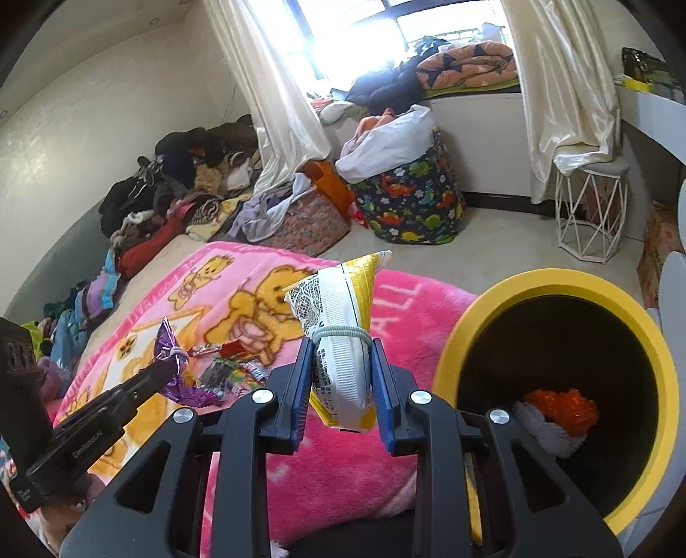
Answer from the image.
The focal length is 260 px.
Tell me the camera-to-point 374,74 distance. I'd say 1178 millimeters.
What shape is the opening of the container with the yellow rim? Its opening is round.
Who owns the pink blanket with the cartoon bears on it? Can't tell from the photo
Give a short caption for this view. Gripper holding a package in a cluttered bedroom
